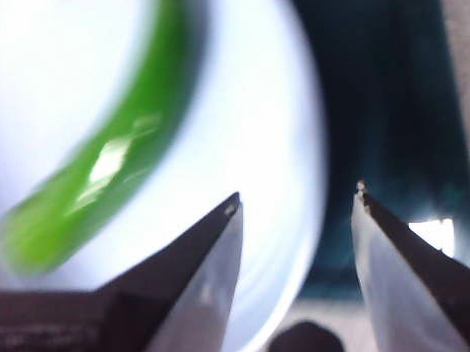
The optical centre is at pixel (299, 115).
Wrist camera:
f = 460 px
Assuming camera axes x right, y down, z forward, what's the position vector of the pepper with respect to the gripper fingertips, in cm? (-10.0, 1.9, 5.2)
